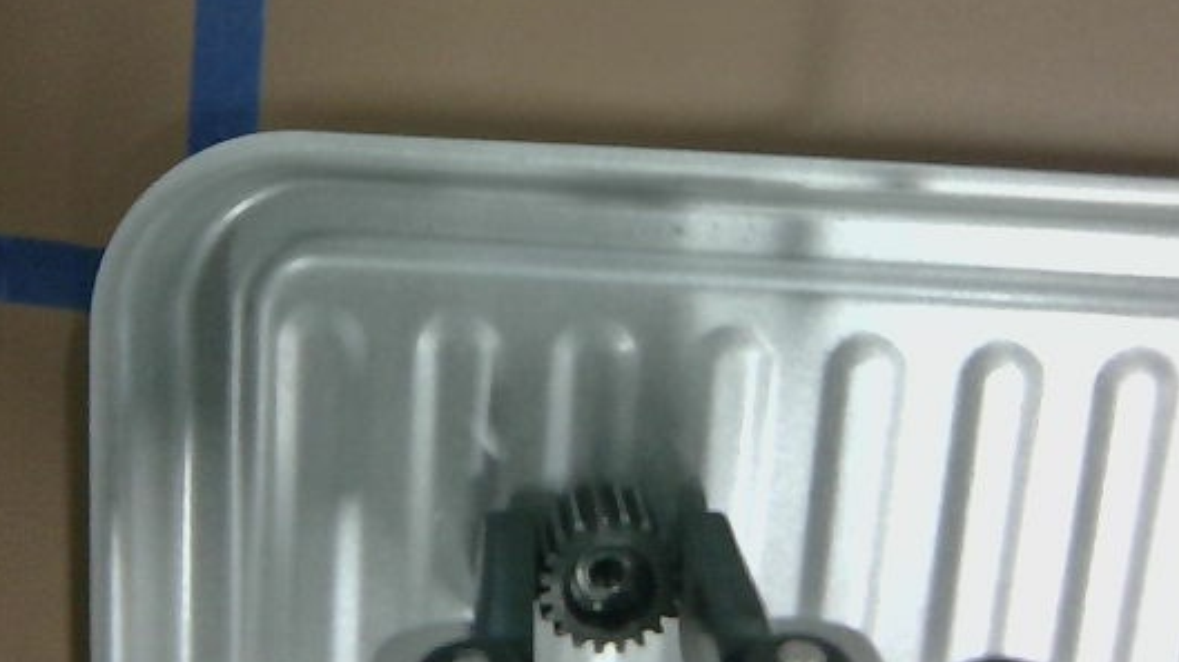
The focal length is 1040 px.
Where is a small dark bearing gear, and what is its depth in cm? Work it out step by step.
Pixel: (605, 594)
Opposite edges: (607, 487), (607, 645)
Size in pixels = 645 - 487 = 158 px
Actual size ≈ 2.1 cm
Distance = focal length × actual size / size in pixels = 1040 × 2.1 / 158 = 13.8 cm
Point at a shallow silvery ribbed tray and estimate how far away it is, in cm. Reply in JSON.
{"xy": [948, 388], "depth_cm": 15.3}
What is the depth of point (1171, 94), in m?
0.151
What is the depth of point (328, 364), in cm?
15.3
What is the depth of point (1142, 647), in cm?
15.9
